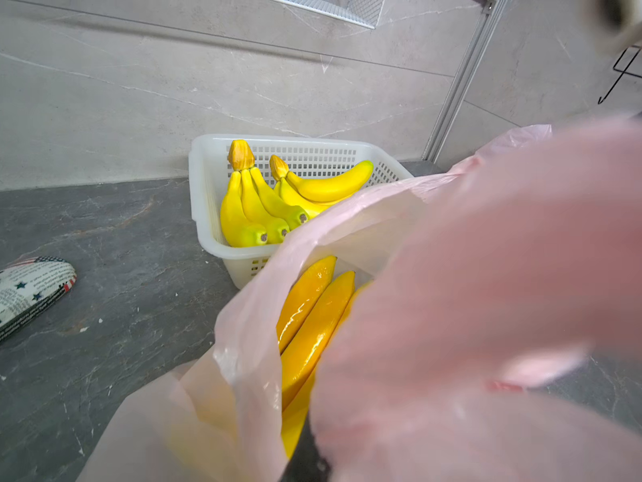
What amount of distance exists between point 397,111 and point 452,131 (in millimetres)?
230

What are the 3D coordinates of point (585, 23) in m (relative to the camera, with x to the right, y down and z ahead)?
(0.562, -0.431, 0.516)

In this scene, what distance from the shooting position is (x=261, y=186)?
41.2cm

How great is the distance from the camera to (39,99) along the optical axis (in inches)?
15.88

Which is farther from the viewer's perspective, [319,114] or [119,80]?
[319,114]

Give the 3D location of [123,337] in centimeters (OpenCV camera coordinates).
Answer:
(-20.7, 9.4, 30.1)

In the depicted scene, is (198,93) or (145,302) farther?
(198,93)

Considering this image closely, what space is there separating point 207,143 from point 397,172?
32.5 centimetres

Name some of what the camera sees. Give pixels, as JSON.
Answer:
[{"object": "bag", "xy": [516, 271]}]

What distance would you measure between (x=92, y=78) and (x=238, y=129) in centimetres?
22.3

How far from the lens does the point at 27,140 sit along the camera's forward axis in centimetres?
42.5

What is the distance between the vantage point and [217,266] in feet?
1.272

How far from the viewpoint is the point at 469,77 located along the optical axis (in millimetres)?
736

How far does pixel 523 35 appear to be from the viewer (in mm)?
614

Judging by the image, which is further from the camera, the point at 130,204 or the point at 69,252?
the point at 130,204

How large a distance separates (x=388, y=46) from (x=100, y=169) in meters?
0.626

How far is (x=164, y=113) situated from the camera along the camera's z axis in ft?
1.580

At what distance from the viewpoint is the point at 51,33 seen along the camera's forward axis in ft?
1.216
